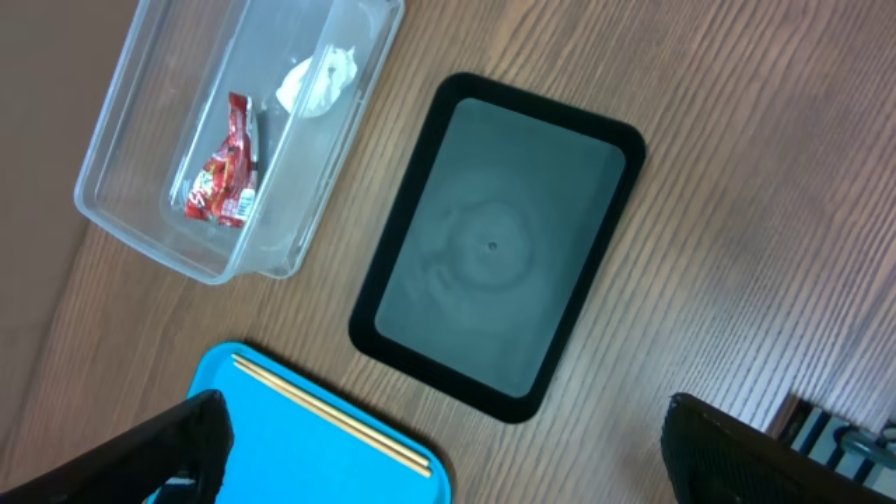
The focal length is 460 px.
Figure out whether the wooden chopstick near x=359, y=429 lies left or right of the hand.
Left.

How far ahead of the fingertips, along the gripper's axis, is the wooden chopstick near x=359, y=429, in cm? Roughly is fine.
27 cm.

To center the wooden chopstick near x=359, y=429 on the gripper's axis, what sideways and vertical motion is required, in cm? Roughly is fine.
Left 9 cm and down 28 cm.

